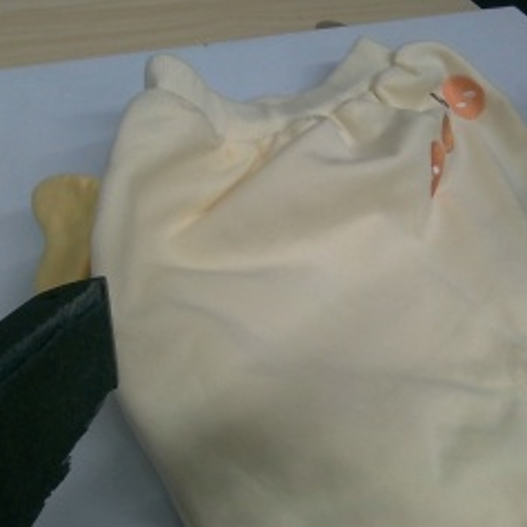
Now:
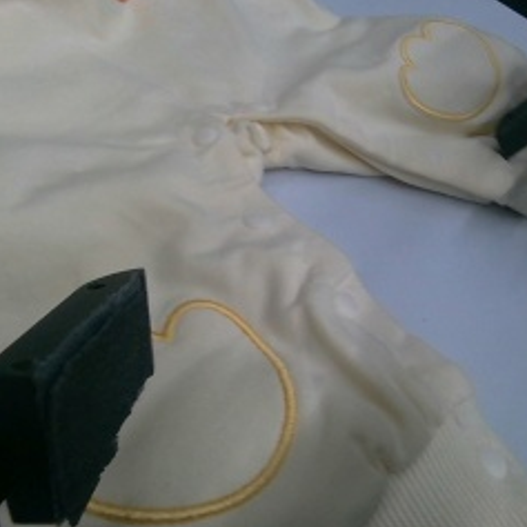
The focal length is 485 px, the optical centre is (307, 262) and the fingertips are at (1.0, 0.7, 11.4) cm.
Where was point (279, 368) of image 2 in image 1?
out of view
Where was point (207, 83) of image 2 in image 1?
[518, 305]
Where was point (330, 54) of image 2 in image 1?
out of view
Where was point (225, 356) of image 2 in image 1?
out of view
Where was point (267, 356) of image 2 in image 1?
out of view
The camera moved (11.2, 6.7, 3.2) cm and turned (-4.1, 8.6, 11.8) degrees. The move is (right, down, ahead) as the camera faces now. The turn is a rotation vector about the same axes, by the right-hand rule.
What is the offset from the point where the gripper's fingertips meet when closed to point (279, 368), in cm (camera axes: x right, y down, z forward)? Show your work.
In image 1: out of view, so can't triangulate
Estimated depth ~ 12.6 cm
Right of the camera = (x - centre x) * depth / focal length = (279 - 307) * 12.6 / 485 = -0.7 cm
Down from the camera = (y - centre y) * depth / focal length = (368 - 262) * 12.6 / 485 = 2.8 cm
Offset = (right, down, depth) - fingertips = (-0.7, 2.8, 12.6) - (1.0, 0.7, 11.4) = (-1.7, 2.1, 1.2) cm
Between the fingers? no
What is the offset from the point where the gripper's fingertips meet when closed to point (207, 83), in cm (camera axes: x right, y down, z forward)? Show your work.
In image 1: (518, 305)
Lens distortion: small
Corrected for the turn = (518, 305) rotated by (4.1, -8.6, -11.8) degrees = (437, 235)
Disparity in x = 437 - 207 = 230 px
Pixels from centre = 437 - 307 = 130 px
Depth = (focal length * move right - pixels from centre * move ahead) / disparity = (485 * 11.2 - 130 * 3.2) / 230 = (5432 - 416) / 230 = 5016 / 230 = 21.8 cm
Right of the camera = (x - centre x) * depth / focal length = (207 - 307) * 21.8 / 485 = -4.5 cm
Down from the camera = (y - centre y) * depth / focal length = (83 - 262) * 21.8 / 485 = -8.0 cm
Offset = (right, down, depth) - fingertips = (-4.5, -8.0, 21.8) - (1.0, 0.7, 11.4) = (-5.5, -8.7, 10.4) cm
Between the fingers? no
